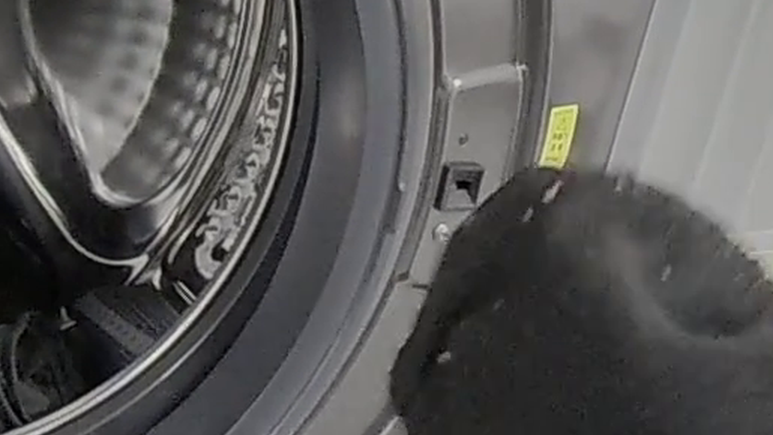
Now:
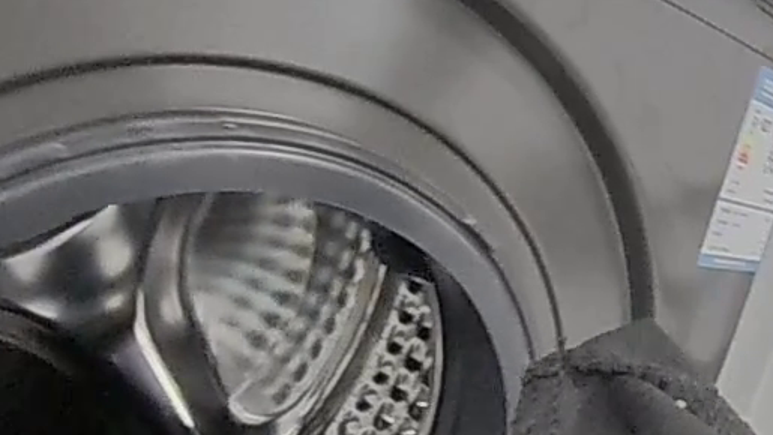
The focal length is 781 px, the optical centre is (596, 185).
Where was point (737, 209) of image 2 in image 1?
out of view
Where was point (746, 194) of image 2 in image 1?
out of view
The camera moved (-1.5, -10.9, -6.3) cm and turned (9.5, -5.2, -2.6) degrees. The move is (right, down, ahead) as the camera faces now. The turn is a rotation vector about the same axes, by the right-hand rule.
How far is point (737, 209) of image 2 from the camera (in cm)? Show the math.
Match in image 1: out of view, so can't triangulate
Depth ≈ 41.6 cm
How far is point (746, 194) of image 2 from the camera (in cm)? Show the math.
Match in image 1: out of view, so can't triangulate
Depth ≈ 41.7 cm
